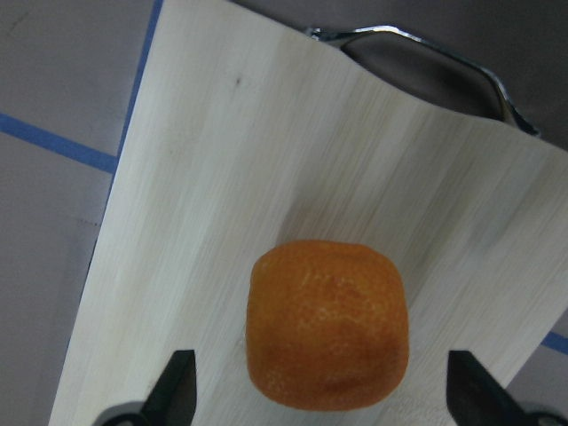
Please tell me the depth of the surface at [266, 316] as seen from the camera. (in centimetres) Round it.
Answer: 16
If I drew a straight line from the surface at [379, 113] to the surface at [170, 291], how long would it be? (in centimetres) Round it.
Answer: 15
the camera and the surface at [66, 240] more than 10 cm apart?
Answer: Yes
Tell me how far into the scene the surface at [240, 382] sits, measured from the camera. (in centimetres) Round it.
Answer: 25
How far is the surface at [202, 136] from me, looking through this camera? (in centimetres) Round it.
Answer: 20
Looking at this photo, what's the depth of the surface at [170, 291]? (in centimetres) Round it.
Answer: 23
